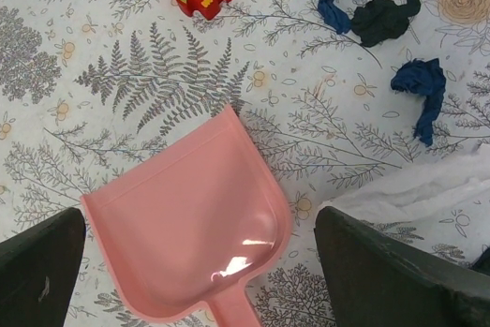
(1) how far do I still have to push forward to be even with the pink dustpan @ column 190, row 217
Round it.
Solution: 9 cm.
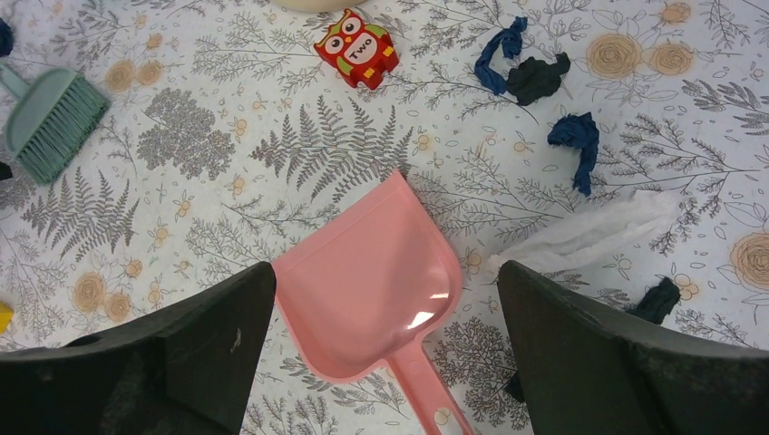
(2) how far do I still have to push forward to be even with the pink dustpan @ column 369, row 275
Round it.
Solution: 9 cm.
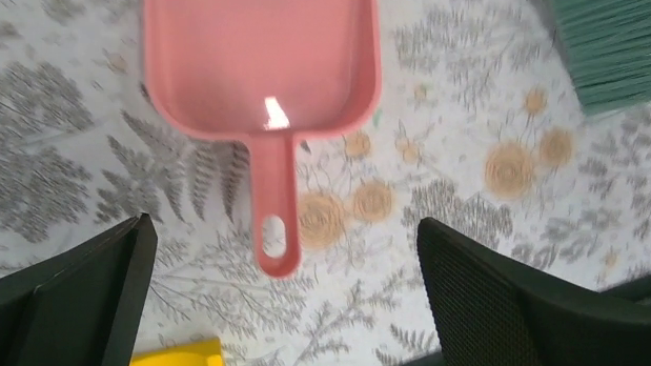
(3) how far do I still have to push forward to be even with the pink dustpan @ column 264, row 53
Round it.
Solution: 16 cm.
